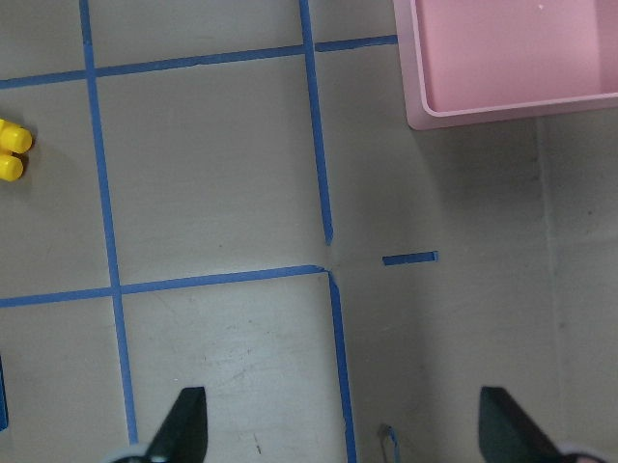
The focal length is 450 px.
which one is more distant the point at (493, 262) or the point at (204, 437)
Use a full sentence.
Answer:
Between the point at (493, 262) and the point at (204, 437), the object deeper in the scene is the point at (493, 262).
From where this photo was taken, how far away is the point at (449, 93) in millimetres? Use a full sentence.
Answer:
The image puts the point at (449, 93) at a depth of 484 millimeters.
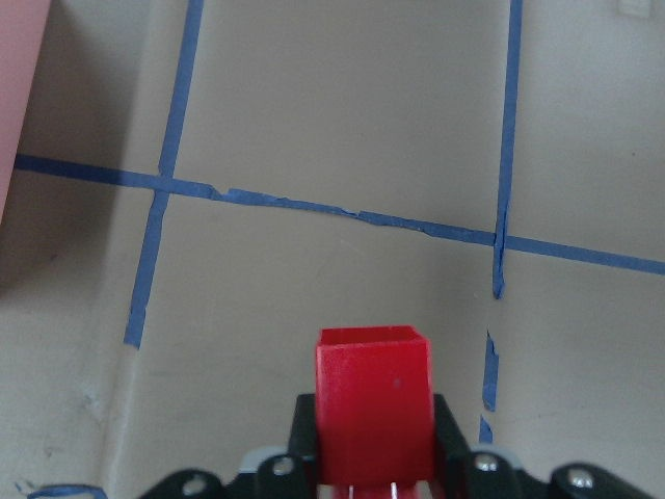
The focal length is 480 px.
which one is more distant the point at (149, 442) or the point at (589, 130)
Use a full sentence.
Answer:
Between the point at (149, 442) and the point at (589, 130), the object deeper in the scene is the point at (589, 130).
From where this photo was taken, how far away is the point at (336, 74) in millimetres? Use a full sentence.
Answer:
The image puts the point at (336, 74) at a depth of 345 millimeters.
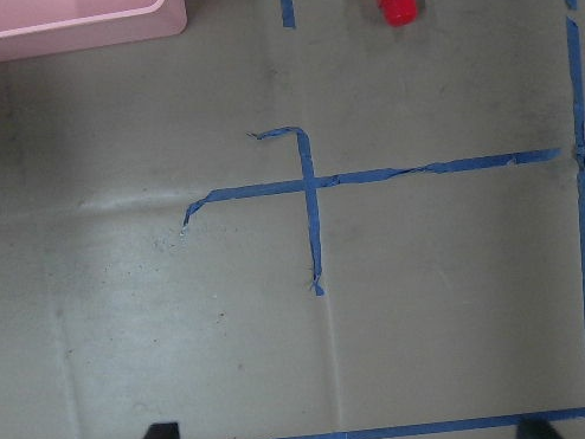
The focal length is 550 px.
From where this photo was taken, how far away is the point at (74, 436) in millimetres? Use a full sentence.
Answer:
The image puts the point at (74, 436) at a depth of 529 millimeters.
